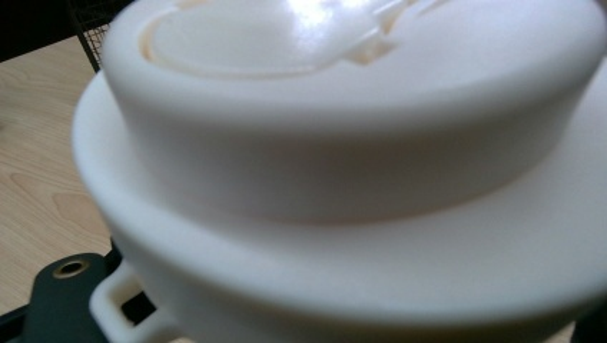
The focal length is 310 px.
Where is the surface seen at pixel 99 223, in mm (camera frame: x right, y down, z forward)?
(-154, 40, 234)

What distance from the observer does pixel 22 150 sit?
299mm

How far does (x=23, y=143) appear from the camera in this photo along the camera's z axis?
0.31m

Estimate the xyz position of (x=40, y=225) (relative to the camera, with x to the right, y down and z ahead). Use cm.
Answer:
(-19.8, 4.1, 23.3)

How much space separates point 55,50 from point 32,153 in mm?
279

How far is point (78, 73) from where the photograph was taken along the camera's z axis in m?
0.42

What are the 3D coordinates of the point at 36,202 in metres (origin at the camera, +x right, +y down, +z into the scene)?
(-0.216, 0.025, 0.251)

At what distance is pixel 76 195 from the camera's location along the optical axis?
25.5 cm

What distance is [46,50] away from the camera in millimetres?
480

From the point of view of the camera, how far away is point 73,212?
24.2 cm

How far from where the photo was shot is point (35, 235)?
0.744ft

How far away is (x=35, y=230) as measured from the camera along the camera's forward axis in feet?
0.75

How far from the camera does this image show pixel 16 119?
341mm
